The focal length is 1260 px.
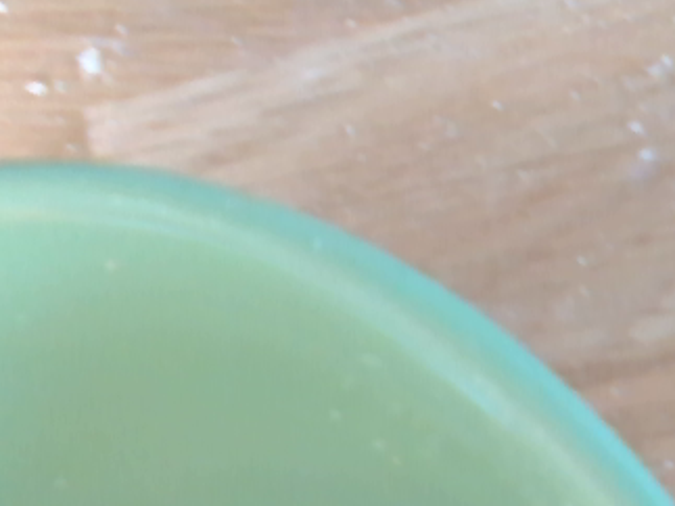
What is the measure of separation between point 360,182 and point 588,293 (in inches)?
1.43

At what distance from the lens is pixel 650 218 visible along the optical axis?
0.164 meters

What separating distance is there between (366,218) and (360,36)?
2.5 cm

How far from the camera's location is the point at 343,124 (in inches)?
7.13

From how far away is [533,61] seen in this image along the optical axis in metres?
0.170

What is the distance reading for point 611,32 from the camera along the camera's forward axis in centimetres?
16.6

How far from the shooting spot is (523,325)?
170 mm

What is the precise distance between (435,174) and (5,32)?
74 mm

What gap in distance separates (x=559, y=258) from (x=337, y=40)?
0.045m

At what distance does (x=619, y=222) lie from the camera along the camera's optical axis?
165mm

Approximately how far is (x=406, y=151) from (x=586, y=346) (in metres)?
0.037

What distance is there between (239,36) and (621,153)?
59 millimetres

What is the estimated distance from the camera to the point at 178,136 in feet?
0.630

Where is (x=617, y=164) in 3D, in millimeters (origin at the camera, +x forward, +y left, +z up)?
(165, -37, 12)

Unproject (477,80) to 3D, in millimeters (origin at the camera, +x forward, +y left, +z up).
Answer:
(173, -19, 24)

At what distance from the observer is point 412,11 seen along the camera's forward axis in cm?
17.7

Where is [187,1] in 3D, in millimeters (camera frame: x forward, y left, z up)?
(191, 22, 37)

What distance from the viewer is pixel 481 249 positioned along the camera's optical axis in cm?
17.3
